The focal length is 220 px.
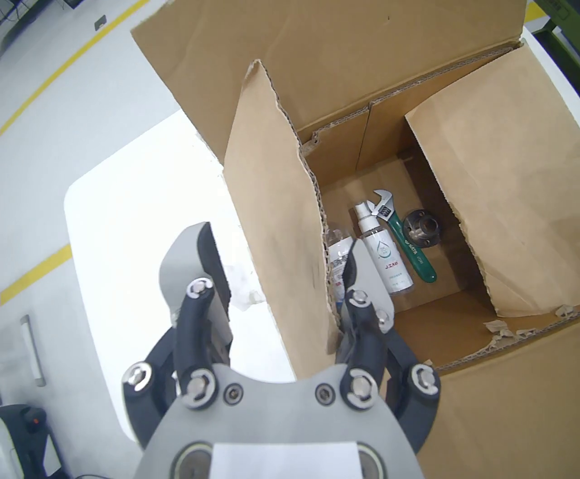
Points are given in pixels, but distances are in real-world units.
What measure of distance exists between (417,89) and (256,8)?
155mm

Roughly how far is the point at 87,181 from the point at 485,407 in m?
0.731

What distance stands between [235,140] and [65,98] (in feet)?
7.054

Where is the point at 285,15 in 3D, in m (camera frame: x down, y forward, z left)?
(-0.156, 0.139, -0.002)

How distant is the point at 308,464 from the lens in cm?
4.5

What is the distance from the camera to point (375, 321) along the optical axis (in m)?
0.081

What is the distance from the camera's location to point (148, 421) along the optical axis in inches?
2.34

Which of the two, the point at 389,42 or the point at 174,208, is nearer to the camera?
the point at 389,42

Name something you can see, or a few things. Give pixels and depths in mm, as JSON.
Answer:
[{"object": "green-handled wrench", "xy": [403, 240], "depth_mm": 313}, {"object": "spray bottle", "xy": [383, 253], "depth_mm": 291}, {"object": "round metal fitting", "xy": [422, 222], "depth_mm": 299}]

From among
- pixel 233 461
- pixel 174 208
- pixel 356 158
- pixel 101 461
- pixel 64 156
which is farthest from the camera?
pixel 64 156

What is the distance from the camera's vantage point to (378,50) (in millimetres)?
162

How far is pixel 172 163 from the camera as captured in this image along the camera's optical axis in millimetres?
428

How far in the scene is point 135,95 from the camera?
124.8 cm

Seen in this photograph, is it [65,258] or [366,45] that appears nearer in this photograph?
[366,45]

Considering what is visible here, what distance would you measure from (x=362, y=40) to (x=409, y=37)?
0.040 meters

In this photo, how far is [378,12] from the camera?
0.471ft

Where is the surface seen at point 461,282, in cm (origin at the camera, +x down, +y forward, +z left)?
(5.9, 29.6, -25.6)

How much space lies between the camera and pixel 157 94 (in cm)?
121.1
